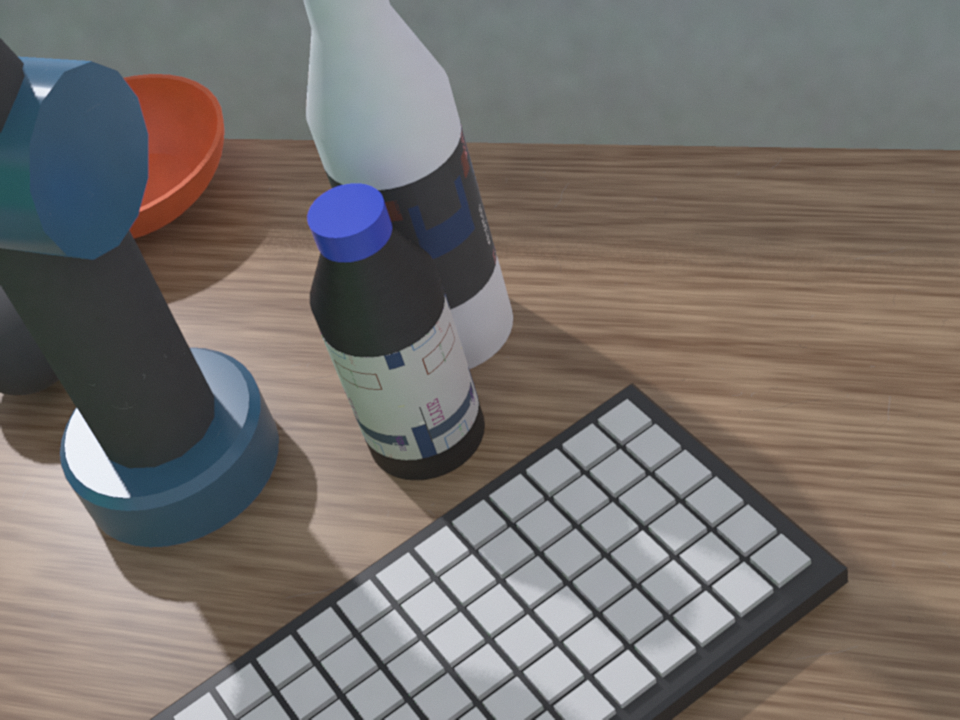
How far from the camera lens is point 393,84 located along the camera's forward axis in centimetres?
59.4

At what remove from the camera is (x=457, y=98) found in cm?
97.3

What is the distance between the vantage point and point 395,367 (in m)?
0.611

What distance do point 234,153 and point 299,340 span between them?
158 millimetres

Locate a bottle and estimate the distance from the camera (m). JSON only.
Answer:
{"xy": [391, 338], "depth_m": 0.599}

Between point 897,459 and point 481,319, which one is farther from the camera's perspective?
point 481,319

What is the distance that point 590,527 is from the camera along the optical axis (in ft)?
1.998

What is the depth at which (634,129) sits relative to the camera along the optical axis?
3.133ft

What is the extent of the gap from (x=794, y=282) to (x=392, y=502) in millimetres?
208

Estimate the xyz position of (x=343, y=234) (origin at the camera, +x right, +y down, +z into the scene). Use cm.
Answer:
(-5.1, -4.7, 57.4)

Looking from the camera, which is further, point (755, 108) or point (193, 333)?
point (755, 108)

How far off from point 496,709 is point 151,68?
60.5 centimetres

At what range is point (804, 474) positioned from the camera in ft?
2.052

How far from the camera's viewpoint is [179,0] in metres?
0.970

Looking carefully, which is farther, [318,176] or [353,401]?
[318,176]

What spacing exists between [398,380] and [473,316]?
7.8 cm

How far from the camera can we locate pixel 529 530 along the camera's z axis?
614mm

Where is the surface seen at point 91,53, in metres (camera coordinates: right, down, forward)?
(-0.260, -0.205, 1.027)
